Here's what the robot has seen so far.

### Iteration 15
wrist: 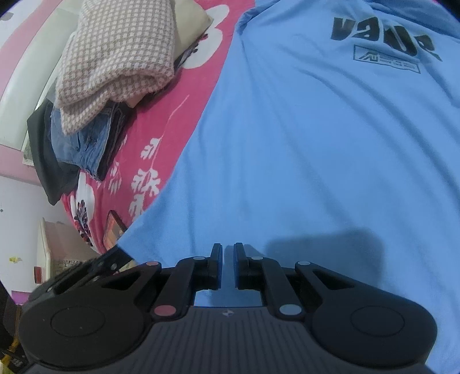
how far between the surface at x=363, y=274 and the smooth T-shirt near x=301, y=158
10.3 cm

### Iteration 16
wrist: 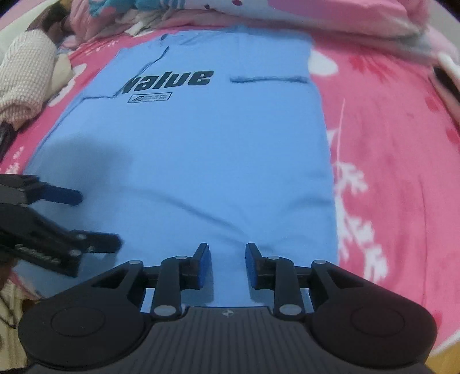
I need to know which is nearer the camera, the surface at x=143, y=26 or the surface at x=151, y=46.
the surface at x=151, y=46

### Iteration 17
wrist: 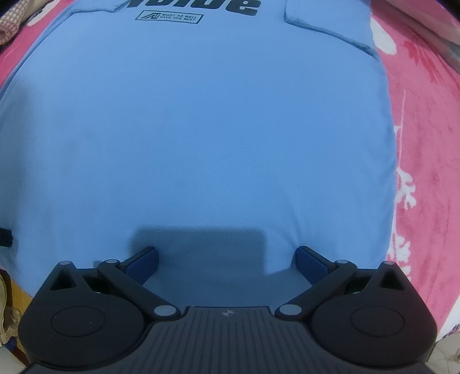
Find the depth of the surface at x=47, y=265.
14.2 cm
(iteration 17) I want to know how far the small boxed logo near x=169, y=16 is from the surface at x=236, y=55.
10.3 cm
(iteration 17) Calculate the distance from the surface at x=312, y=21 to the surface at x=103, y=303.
31.5 cm

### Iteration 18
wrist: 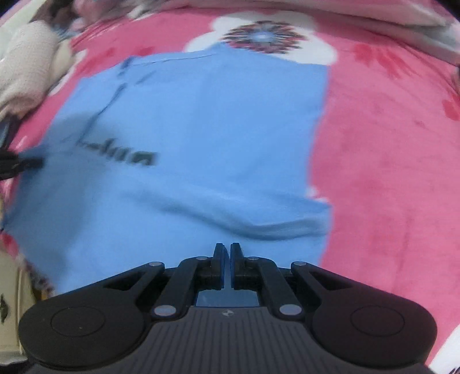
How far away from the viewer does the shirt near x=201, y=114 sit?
22.0 cm

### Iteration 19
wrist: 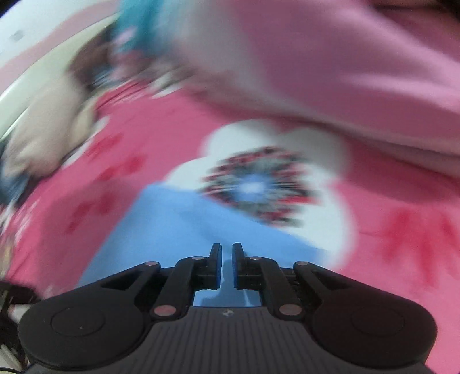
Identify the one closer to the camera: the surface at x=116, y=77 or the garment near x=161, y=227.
the garment near x=161, y=227
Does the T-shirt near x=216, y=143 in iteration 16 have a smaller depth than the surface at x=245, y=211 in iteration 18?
no
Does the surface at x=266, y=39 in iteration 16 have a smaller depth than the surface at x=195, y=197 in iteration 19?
no
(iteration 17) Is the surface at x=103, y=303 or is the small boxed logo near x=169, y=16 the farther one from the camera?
the small boxed logo near x=169, y=16
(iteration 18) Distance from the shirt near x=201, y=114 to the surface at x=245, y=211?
11.8 cm
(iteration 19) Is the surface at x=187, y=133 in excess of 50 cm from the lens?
no
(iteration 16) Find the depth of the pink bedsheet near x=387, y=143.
19.0 cm
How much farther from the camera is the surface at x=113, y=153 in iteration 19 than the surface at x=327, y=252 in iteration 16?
20.2 cm
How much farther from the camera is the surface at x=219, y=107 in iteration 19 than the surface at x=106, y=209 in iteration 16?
13.3 cm
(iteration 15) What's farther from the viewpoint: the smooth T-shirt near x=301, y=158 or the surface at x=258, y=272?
the smooth T-shirt near x=301, y=158
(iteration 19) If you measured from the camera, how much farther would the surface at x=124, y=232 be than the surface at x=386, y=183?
4.3 cm
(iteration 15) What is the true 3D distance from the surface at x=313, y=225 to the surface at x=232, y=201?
7.7 cm
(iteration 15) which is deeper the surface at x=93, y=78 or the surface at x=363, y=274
the surface at x=93, y=78
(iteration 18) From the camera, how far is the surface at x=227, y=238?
17.5 cm
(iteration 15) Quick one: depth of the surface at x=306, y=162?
16.5 cm
